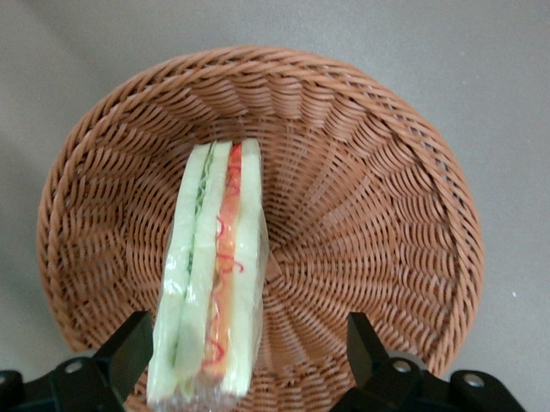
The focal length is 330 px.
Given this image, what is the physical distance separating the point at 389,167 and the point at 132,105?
0.165 metres

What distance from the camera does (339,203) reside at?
245 mm

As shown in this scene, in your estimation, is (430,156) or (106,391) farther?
(430,156)

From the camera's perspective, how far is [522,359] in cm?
28.9

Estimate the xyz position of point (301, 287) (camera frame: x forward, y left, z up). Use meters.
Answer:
(0.267, -0.019, -0.062)

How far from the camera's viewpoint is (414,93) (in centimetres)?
23.4

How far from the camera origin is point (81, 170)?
0.700 ft

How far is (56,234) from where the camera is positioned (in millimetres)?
220

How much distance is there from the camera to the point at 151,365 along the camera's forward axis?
157mm

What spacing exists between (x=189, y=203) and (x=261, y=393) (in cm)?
18.5

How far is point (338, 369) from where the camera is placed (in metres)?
0.276

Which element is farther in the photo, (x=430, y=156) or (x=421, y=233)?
(x=421, y=233)

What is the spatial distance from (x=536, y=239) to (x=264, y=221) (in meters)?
0.218

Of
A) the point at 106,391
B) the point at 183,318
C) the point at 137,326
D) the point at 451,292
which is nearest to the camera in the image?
the point at 106,391

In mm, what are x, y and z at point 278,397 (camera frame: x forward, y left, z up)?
(279, -1, -158)

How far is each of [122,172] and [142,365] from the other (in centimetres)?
14.5

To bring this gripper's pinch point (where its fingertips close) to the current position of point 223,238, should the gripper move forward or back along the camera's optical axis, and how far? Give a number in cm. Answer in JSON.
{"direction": "forward", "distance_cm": 1.9}

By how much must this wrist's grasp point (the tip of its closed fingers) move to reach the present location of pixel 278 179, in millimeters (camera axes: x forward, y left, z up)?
(80, -13, 75)

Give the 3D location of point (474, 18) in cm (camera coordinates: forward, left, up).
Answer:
(21.9, -13.0, 12.7)

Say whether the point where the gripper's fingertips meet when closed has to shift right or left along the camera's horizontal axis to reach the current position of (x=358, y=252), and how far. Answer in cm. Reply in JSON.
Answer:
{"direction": "right", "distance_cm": 7.4}

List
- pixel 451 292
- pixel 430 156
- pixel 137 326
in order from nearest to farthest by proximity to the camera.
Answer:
pixel 137 326, pixel 430 156, pixel 451 292

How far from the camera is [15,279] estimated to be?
29.2cm

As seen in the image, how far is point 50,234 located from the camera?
21.8 cm

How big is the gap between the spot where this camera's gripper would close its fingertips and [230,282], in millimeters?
22

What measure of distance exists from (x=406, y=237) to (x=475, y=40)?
0.463ft

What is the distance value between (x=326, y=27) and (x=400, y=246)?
0.546ft

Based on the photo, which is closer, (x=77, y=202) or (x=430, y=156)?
(x=430, y=156)
